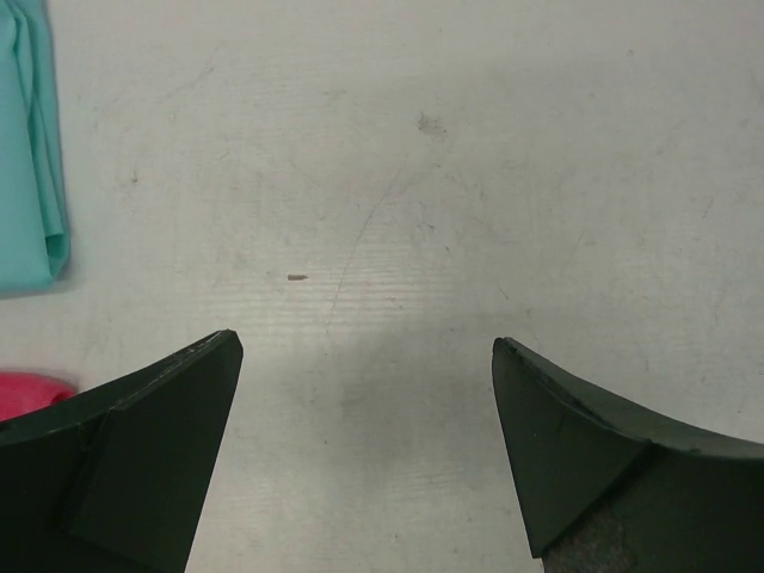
Query: How far does the teal cloth near <32, 215> sit to either side of the jaws (millimetres)? A rough figure will do.
Result: Left 205 mm
Query: What depth does the camera see the teal cloth near <32, 215> at (millimetres)? A rough figure will do.
Result: 279 mm
